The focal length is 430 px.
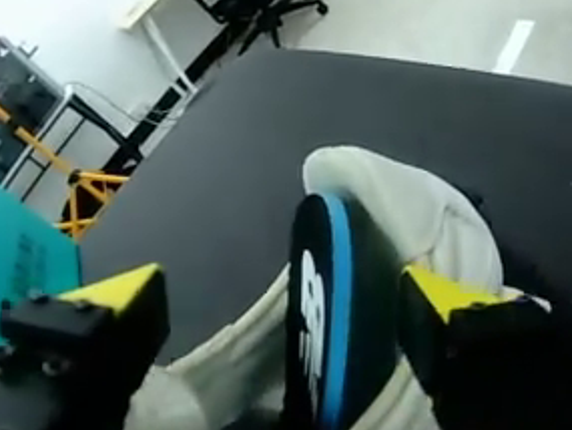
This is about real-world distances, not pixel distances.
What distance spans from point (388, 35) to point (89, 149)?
2.32 meters

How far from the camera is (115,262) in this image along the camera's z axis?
475 millimetres

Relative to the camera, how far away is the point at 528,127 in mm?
221

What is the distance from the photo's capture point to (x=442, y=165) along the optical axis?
0.25 metres

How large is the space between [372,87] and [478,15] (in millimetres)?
1518

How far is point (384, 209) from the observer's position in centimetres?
13.7

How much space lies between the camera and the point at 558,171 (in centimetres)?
19.4

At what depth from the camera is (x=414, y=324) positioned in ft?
0.32

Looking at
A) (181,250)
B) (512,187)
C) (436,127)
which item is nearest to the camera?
(512,187)

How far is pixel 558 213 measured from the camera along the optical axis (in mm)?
184

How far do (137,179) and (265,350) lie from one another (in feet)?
1.54

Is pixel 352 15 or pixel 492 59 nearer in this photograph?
pixel 492 59

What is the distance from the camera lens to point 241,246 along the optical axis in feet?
1.12

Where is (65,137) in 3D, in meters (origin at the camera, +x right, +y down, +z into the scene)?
(-1.658, -0.516, 2.833)

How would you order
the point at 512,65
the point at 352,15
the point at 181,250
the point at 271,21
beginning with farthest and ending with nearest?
the point at 271,21 > the point at 352,15 > the point at 512,65 > the point at 181,250

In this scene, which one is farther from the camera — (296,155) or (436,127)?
(296,155)

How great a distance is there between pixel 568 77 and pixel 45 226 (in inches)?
54.38

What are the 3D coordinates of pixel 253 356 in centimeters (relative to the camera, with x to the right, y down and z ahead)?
(-1.3, 5.9, 16.7)

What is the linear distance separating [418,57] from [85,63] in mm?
2334

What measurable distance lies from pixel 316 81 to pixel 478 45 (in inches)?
51.93

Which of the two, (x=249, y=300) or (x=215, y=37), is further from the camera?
(x=215, y=37)

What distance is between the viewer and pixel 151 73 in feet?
9.77

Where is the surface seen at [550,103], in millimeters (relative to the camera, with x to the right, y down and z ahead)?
(164, -60, 217)
